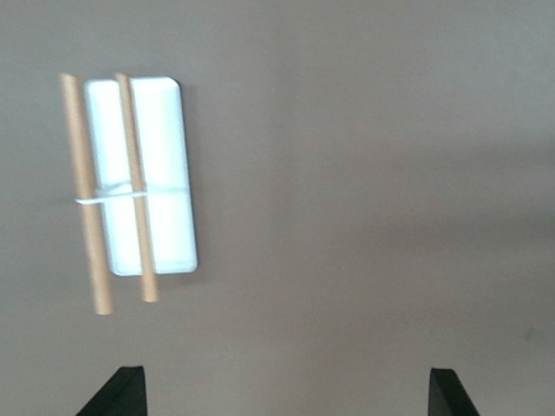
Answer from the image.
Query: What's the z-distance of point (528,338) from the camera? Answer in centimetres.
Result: Estimated at 63.9 centimetres.
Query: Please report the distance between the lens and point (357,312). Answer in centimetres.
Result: Its depth is about 64.0 centimetres.
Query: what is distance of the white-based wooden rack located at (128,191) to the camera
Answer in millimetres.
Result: Maybe 519 millimetres.
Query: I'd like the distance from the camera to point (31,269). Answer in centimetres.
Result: Estimated at 64.3 centimetres.
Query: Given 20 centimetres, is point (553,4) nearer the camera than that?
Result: no
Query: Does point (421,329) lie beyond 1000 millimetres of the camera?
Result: no
